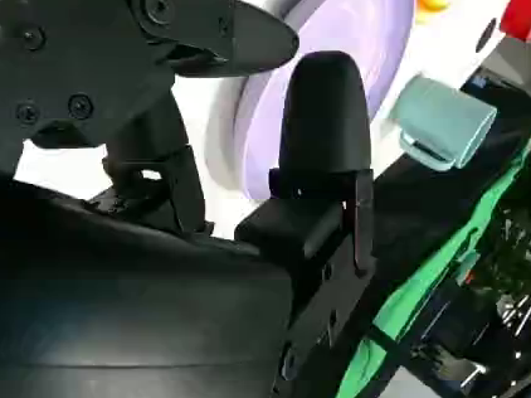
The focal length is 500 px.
Hey, how wide's the teal mug in millimeters? Just the number.
112
What's the depth of the teal mug in this frame in millimeters? Just the number.
540
